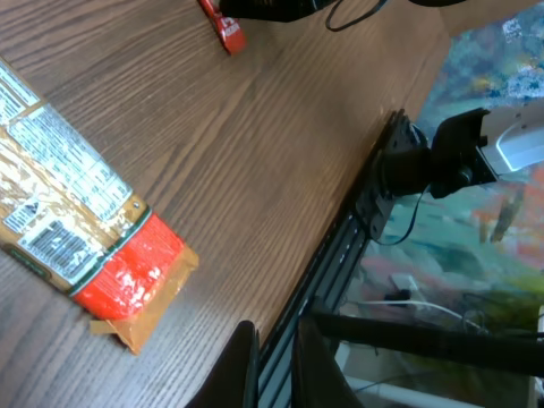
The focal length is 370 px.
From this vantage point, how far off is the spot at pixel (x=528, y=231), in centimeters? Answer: about 112.3 centimeters
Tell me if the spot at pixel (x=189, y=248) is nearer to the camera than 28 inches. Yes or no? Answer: yes
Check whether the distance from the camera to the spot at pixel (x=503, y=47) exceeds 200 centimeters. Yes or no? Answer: no
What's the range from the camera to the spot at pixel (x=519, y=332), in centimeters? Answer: about 130.0 centimeters
